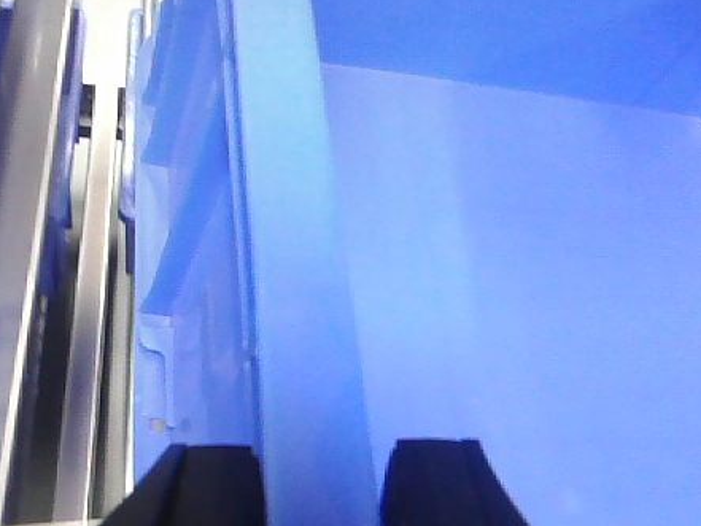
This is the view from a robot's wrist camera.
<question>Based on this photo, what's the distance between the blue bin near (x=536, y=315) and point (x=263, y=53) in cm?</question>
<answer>The distance is about 23.1 cm.</answer>
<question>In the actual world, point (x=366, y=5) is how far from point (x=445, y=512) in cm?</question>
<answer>About 27.1 cm.</answer>
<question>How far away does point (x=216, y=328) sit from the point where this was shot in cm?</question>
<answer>22.2 cm, roughly.</answer>
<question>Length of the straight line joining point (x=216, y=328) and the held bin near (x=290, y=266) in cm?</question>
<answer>Roughly 11.7 cm.</answer>
